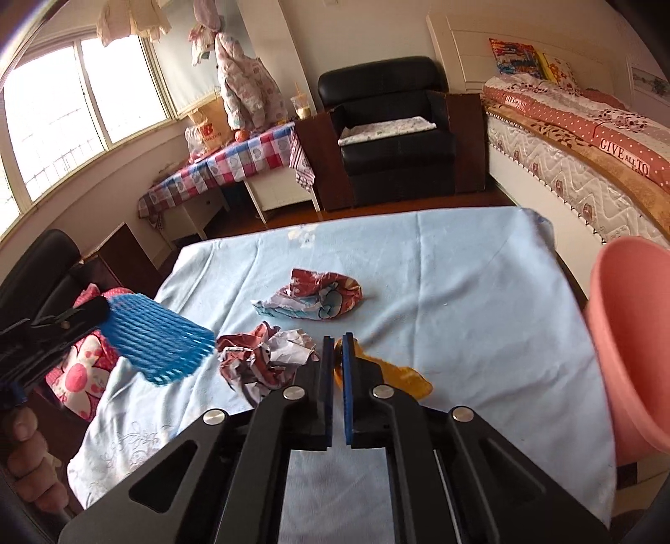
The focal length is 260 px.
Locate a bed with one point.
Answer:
(586, 138)

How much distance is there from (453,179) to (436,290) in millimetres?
1172

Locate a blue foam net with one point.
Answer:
(155, 339)

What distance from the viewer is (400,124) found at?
116.5cm

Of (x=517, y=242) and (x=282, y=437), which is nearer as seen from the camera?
(x=282, y=437)

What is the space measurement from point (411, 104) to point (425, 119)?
12.9cm

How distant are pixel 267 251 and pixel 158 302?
18.7cm

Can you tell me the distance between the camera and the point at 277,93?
4.488 ft

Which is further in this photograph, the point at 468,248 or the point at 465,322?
the point at 468,248

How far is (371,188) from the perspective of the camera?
124.2 centimetres

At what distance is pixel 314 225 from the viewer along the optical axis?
12.86 inches

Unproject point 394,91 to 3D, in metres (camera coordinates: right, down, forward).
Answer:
(0.365, -1.153, 1.285)

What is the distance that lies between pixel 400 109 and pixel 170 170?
1661 millimetres

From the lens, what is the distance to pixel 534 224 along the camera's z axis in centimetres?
21.5

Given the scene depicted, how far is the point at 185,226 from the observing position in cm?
159.8

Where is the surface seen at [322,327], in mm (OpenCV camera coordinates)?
(-12, 45, 222)

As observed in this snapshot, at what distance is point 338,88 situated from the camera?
52.43 inches

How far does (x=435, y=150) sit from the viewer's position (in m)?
1.049

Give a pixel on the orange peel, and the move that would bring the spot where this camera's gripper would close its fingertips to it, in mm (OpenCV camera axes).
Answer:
[398,375], offset (33, 18, 4)
